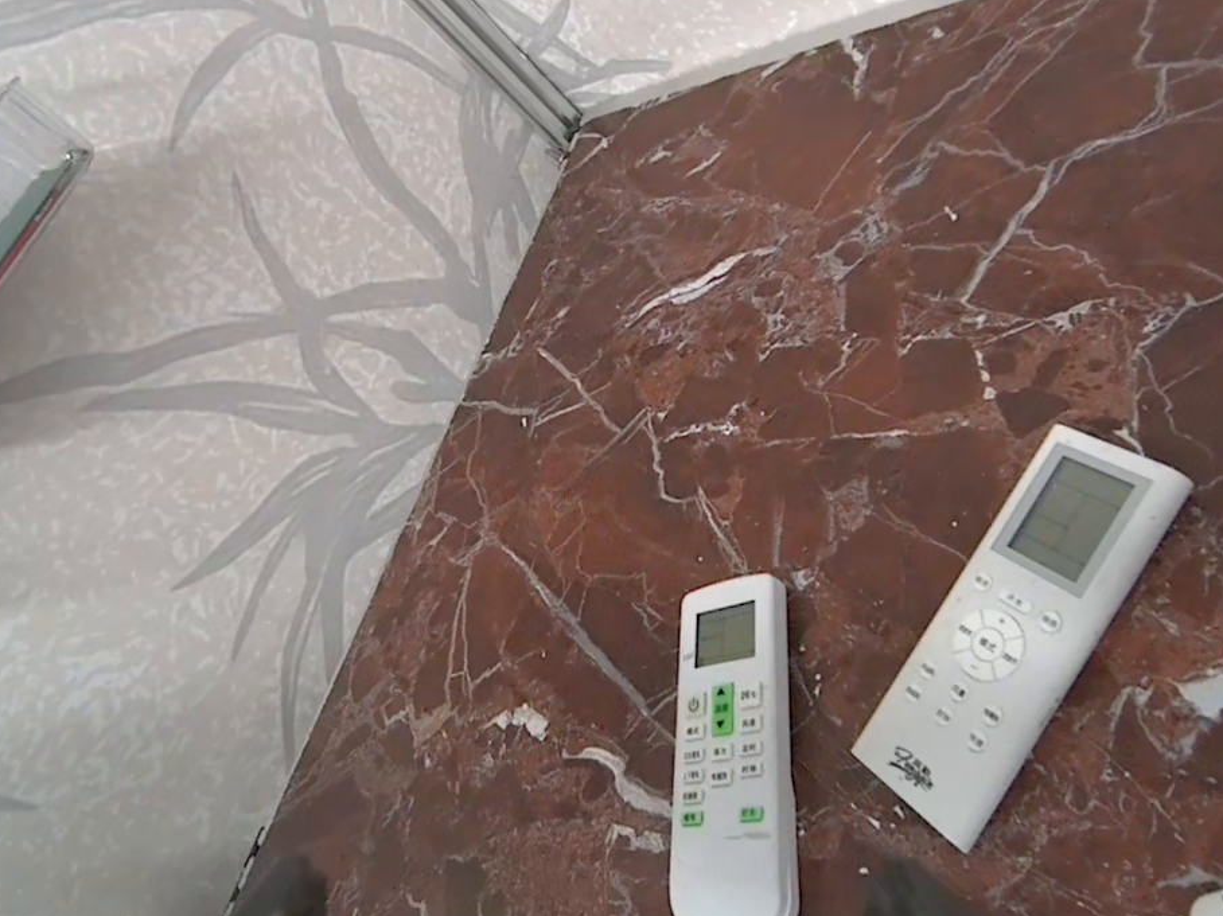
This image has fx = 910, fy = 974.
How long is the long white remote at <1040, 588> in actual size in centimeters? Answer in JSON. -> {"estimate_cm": 15.3}
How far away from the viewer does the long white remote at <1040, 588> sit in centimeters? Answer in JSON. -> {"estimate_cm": 35.1}
